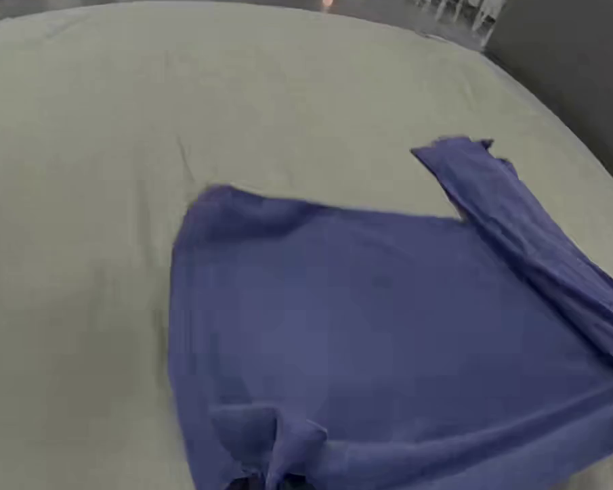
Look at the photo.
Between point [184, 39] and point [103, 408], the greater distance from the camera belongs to point [184, 39].
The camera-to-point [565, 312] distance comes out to 40.7 centimeters.
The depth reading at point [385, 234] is 35.8 centimeters.
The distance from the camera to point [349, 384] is 21.5 centimeters.
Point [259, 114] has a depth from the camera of 53.6 centimeters.
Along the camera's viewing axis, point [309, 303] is 26.1 centimeters out.
